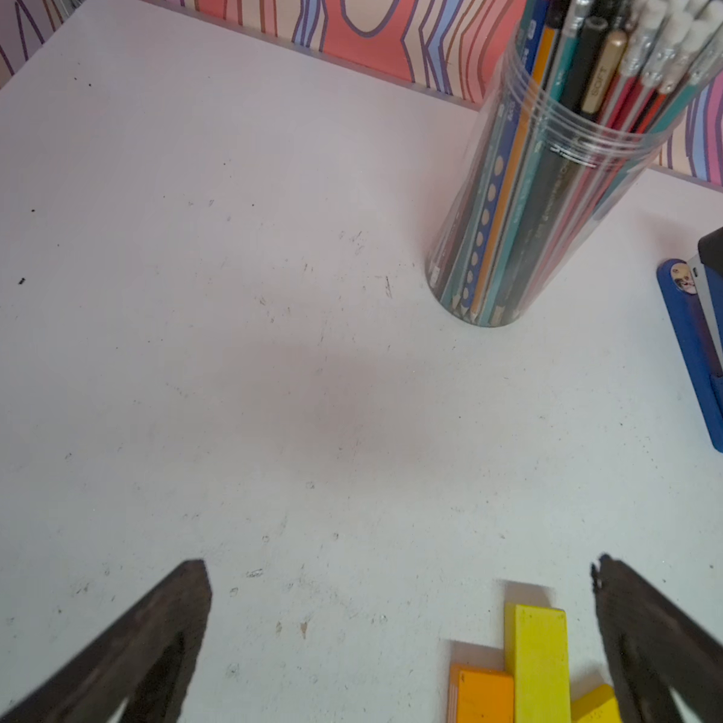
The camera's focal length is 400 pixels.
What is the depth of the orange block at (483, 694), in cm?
19.4
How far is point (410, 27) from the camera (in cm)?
36.8
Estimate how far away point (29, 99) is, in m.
0.292
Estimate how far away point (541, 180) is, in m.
0.185
